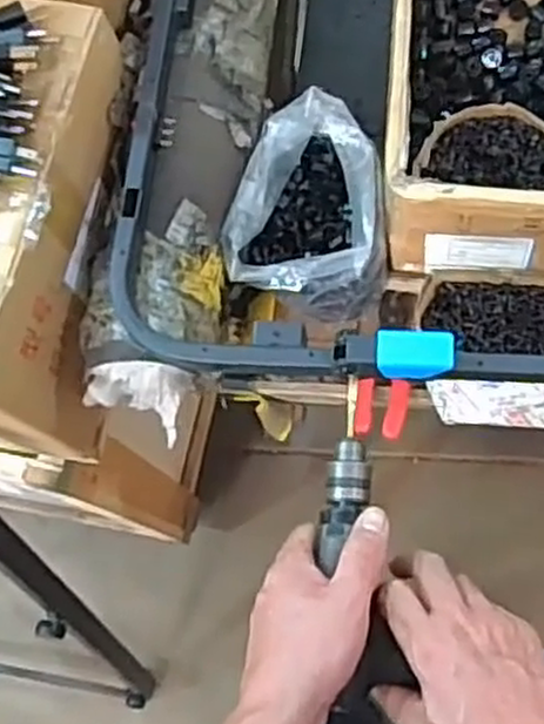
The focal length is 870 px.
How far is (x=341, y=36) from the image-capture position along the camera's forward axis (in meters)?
1.011

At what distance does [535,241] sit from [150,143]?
0.355 metres

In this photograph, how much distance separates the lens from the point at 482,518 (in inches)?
59.32

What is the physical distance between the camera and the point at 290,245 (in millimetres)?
865

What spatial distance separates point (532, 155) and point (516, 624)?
0.465 m

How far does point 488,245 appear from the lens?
2.632 ft

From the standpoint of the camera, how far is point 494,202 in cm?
73.2

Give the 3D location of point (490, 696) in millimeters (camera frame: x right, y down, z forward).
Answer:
(132, 193, 542)

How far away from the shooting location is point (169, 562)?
1538 mm

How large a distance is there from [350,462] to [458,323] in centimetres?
26.5

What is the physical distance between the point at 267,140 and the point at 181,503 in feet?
2.318

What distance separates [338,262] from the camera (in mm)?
778

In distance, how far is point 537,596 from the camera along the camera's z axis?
1455mm

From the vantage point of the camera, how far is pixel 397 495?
1.534 metres

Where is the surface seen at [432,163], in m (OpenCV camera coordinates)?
(0.164, -0.202, 0.849)

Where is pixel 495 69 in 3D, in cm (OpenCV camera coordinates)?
(24.7, -32.4, 90.8)
